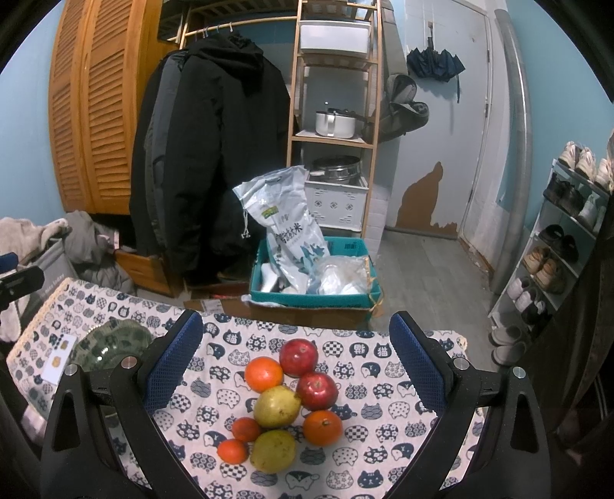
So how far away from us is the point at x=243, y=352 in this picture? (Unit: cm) 42.4
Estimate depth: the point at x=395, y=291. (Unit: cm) 113.7
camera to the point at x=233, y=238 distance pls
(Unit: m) 0.726
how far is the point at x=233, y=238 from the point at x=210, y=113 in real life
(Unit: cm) 38.6
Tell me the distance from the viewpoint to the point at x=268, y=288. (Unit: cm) 65.6
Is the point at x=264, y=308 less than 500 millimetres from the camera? no
